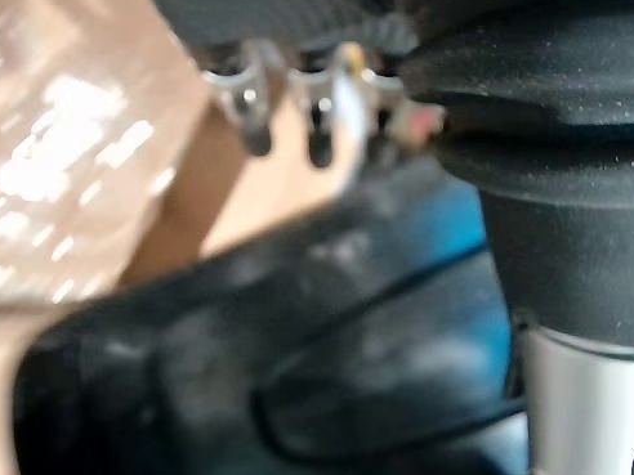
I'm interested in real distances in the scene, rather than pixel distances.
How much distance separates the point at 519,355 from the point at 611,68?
79 mm

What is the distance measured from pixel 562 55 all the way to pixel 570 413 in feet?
0.26

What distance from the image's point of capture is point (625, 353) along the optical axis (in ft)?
0.25

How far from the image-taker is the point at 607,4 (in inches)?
1.87

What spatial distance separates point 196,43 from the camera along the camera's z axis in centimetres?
9.8

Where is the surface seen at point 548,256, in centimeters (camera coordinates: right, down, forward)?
(4.4, 0.4, 7.2)

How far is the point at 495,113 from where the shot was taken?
6.2cm

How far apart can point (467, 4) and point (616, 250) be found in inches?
1.85

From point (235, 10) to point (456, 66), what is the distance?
1.96 inches

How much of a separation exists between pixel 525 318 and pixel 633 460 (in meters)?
0.04

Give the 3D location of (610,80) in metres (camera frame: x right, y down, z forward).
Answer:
(0.037, -0.020, 0.049)

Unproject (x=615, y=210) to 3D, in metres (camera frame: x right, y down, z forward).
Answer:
(0.047, -0.004, 0.060)

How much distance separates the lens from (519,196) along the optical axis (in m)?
0.06

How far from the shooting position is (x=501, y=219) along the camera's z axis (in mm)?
76

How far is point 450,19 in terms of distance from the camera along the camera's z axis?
2.42 inches

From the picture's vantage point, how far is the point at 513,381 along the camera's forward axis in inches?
4.93

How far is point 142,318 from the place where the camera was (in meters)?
0.20
